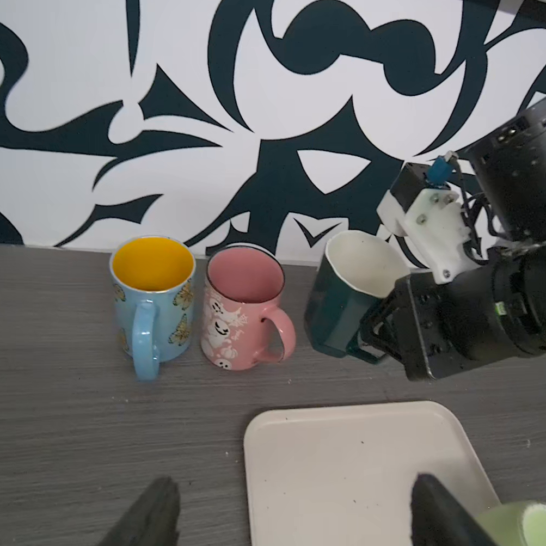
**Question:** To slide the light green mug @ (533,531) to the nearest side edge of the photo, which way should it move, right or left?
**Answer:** Right.

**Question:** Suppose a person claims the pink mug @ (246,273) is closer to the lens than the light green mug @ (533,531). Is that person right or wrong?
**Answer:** Wrong.

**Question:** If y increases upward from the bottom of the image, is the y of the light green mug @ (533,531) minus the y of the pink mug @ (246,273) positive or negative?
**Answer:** Negative.

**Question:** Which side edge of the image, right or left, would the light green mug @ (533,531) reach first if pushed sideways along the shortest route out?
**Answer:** Right.

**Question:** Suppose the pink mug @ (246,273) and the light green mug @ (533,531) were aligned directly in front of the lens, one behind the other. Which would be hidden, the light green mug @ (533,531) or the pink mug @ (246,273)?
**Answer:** The pink mug.

